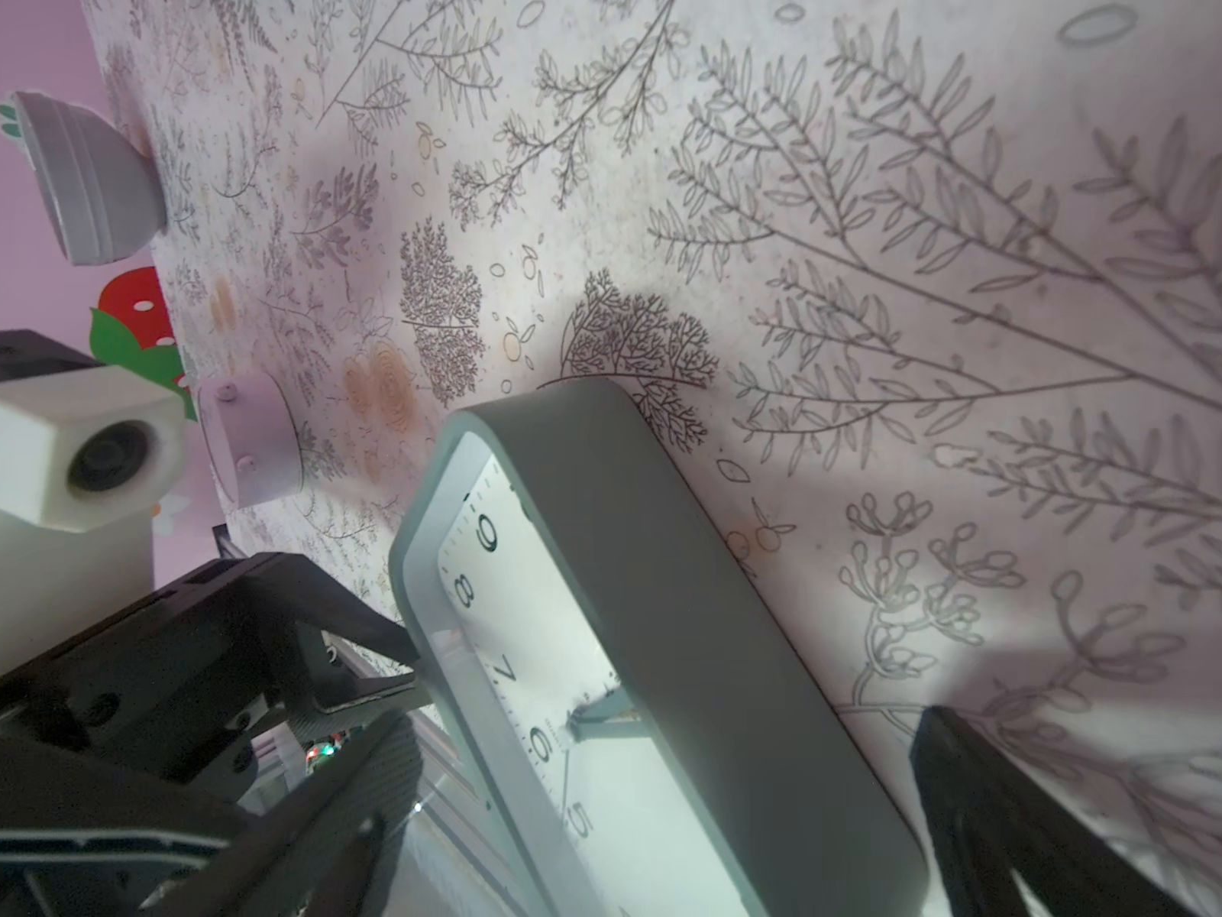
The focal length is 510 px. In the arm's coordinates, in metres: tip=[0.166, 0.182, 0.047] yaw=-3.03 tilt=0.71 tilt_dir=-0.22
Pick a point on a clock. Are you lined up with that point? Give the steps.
Clock: at (774, 829)
Going straight down, the gripper lands at: (689, 723)
Error right in the image ≈ 0.016 m
Error up in the image ≈ -0.016 m
Image right, in the arm's axes = (cos(yaw), sin(yaw)) = (cos(-3.03), sin(-3.03)) = (-0.994, -0.111)
Image up, in the arm's axes = (-sin(yaw), cos(yaw)) = (0.111, -0.994)
Move = error right · image right + error up · image up = 0.016 · (-0.994, -0.111) + (-0.016) · (0.111, -0.994) = (-0.018, 0.014) m
New position = tip + move = (0.166, 0.182) + (-0.018, 0.014) = (0.148, 0.196) m
Length of the move = √((-0.018)² + 0.014²) = 0.023 m
Lined up (within 0.02 m)? 0.023 ≥ 0.02, so no
